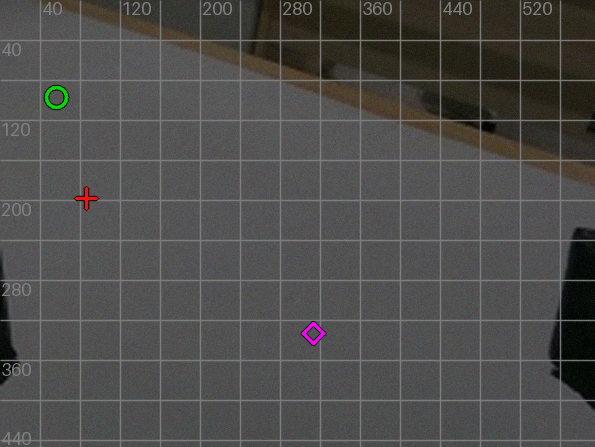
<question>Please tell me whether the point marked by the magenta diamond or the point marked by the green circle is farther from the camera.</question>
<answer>the point marked by the green circle</answer>
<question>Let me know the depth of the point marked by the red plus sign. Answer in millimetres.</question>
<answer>266 mm</answer>
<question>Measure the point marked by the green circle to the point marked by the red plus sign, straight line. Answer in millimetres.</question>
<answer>113 mm</answer>
